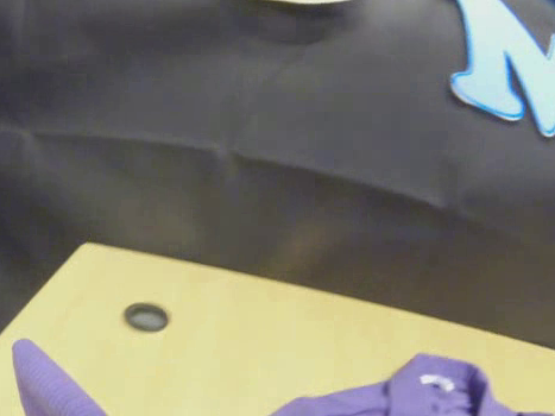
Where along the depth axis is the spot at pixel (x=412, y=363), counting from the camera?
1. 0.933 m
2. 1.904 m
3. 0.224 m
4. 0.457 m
4
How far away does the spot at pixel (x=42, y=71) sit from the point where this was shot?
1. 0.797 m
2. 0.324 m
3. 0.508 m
3
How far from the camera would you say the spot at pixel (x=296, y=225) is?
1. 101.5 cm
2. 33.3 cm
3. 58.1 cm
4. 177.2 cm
3
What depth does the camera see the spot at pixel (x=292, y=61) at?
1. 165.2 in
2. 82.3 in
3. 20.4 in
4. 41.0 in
3
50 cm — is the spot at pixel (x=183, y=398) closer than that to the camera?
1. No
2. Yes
2
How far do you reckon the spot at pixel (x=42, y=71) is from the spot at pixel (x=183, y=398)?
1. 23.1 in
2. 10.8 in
1
